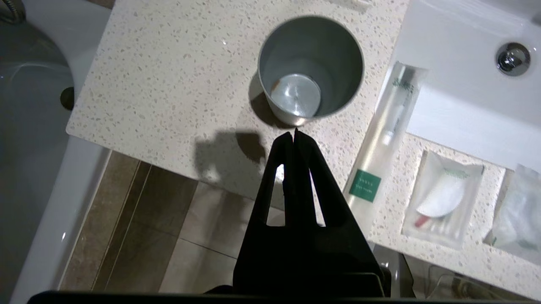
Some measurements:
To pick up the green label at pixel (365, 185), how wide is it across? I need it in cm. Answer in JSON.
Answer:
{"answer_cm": 2.7}
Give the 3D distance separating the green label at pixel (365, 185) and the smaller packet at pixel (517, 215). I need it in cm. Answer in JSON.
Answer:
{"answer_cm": 17.3}
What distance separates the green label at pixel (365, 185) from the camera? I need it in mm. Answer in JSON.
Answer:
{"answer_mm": 295}
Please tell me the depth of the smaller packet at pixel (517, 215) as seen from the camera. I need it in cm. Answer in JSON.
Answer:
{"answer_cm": 29.9}
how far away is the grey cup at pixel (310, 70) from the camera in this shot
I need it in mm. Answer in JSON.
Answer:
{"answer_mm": 289}
